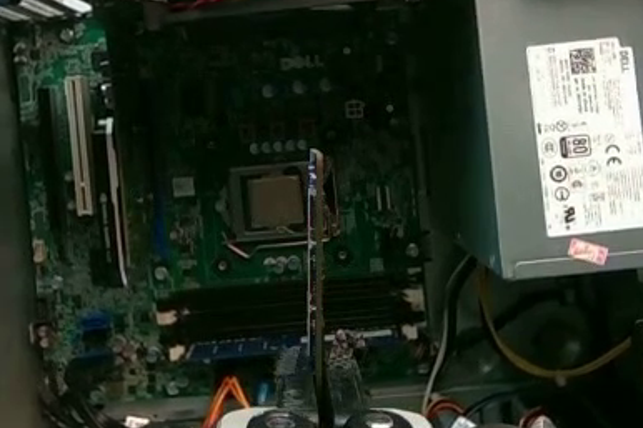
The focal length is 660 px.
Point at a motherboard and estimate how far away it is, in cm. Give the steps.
Pixel: (170, 137)
Opposite edges: (30, 215), (417, 187)
Size in pixels = √((417 − 30)² + (215 − 187)²) = 388 px
True size ≈ 24.2 cm
Distance from the camera = focal length × true size ÷ size in pixels = 660 × 24.2 ÷ 388 = 41.2 cm
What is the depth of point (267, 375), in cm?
39.5
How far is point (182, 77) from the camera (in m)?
0.413
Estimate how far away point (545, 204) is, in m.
0.266
